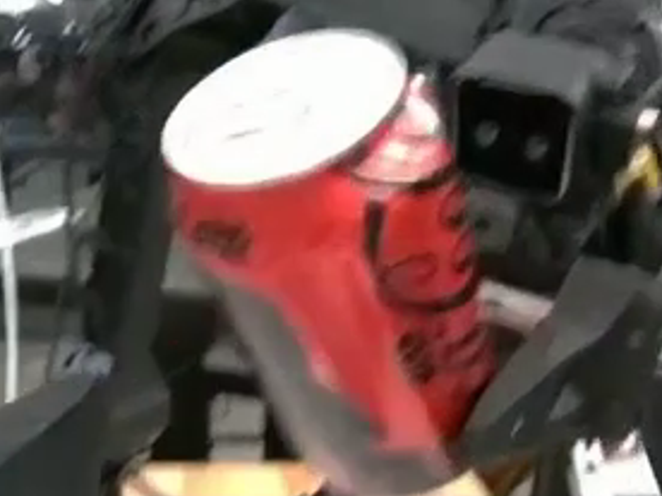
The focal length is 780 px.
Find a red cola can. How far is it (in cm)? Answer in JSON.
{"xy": [317, 185], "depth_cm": 16.4}
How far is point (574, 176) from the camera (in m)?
0.25
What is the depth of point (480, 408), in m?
0.20
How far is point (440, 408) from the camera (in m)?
0.19
